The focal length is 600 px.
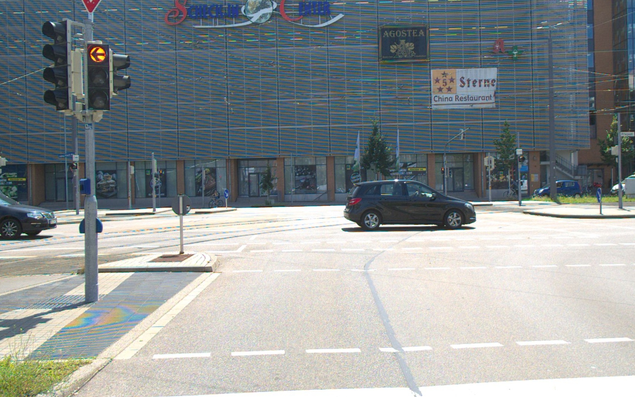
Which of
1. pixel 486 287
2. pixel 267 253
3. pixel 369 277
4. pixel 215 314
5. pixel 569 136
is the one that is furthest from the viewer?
pixel 569 136

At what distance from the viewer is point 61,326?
6.56 metres

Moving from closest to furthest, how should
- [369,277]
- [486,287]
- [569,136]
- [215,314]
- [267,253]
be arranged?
[215,314]
[486,287]
[369,277]
[267,253]
[569,136]

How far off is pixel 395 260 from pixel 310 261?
1703mm

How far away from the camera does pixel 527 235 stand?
16.6 meters

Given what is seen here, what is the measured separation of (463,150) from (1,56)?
5960cm

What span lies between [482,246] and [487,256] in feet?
5.24

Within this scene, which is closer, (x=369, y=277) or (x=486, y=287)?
(x=486, y=287)

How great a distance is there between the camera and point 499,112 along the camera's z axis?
62955 millimetres

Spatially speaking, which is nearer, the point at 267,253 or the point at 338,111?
the point at 267,253

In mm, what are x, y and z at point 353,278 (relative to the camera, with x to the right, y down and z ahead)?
(601, 1250, 9910)

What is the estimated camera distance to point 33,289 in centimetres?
919

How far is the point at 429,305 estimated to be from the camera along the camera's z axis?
7719mm

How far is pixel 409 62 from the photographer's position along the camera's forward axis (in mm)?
62722

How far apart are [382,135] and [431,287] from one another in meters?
55.2

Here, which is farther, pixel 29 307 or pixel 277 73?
pixel 277 73

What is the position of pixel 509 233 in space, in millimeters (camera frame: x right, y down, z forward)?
(5543, 962, 17277)

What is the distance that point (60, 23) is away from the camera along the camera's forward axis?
7564 mm

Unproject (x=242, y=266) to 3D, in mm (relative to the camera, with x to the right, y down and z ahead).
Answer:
(-1415, 1212, 11349)

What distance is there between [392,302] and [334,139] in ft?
184

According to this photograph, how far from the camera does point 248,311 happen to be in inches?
289

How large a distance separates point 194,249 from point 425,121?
51.7 m

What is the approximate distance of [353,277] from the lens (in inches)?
394
